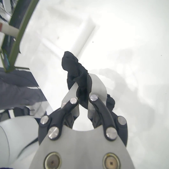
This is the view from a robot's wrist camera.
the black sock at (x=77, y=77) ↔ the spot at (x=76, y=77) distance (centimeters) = 0.2
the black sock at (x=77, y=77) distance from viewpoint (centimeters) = 10.3
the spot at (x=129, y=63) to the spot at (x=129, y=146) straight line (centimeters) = 24.3
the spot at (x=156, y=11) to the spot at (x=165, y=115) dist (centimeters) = 26.7
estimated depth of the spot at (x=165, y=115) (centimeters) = 18.0
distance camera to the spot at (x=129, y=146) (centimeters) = 22.4
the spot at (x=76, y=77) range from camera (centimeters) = 10.3
